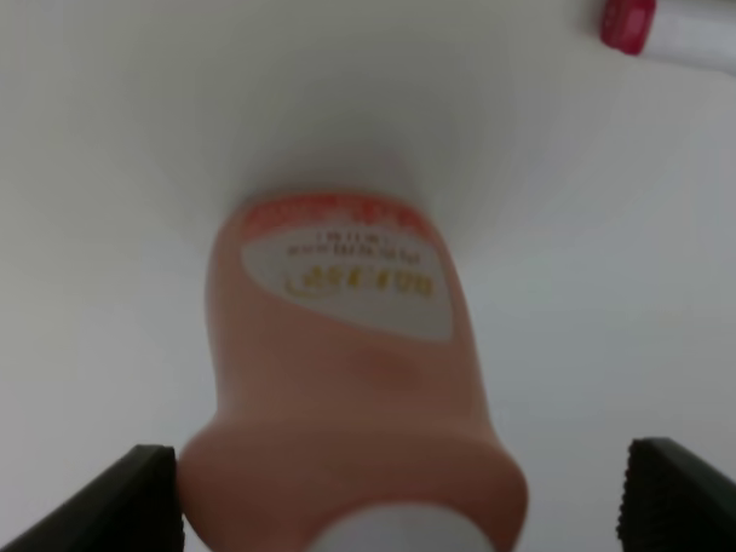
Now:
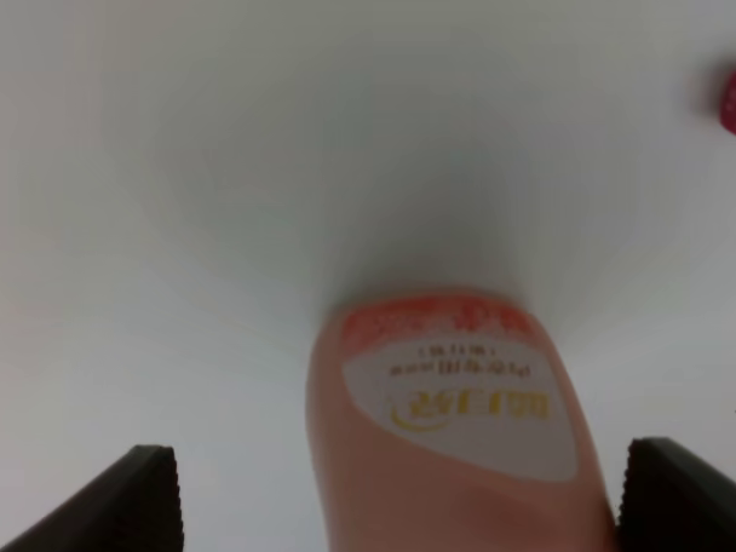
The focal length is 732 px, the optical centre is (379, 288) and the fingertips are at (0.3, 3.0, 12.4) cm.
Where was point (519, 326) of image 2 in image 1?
[414, 224]
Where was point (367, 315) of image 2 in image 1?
[271, 207]
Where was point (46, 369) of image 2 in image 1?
out of view
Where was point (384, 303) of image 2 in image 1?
[288, 198]
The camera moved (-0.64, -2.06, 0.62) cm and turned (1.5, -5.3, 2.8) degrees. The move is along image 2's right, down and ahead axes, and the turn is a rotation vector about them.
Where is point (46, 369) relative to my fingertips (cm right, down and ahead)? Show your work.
Match in image 1: out of view, so can't triangulate
Depth ~ 16.1 cm
Right of the camera = (x - centre x) * depth / focal length = (46 - 379) * 16.1 / 732 = -7.3 cm
Down from the camera = (y - centre y) * depth / focal length = (369 - 288) * 16.1 / 732 = 1.8 cm
From the fingertips = (right, down, depth) - fingertips = (-7.3, 1.8, 16.1) - (0.3, 3.0, 12.4) = (-7.6, -1.2, 3.7) cm
Between the fingers? no
